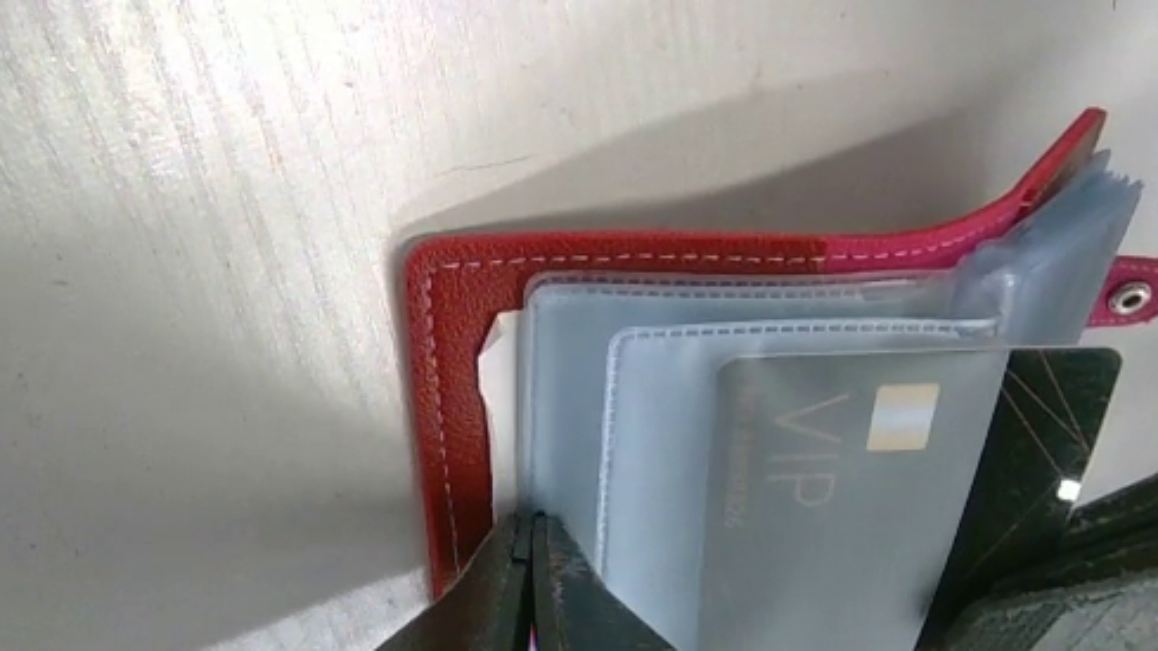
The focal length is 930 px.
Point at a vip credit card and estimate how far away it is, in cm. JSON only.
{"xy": [844, 458], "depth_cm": 14.1}
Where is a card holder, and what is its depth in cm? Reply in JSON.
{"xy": [664, 370], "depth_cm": 13.6}
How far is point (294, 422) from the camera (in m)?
0.121
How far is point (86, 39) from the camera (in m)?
0.095
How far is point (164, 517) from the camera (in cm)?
11.6
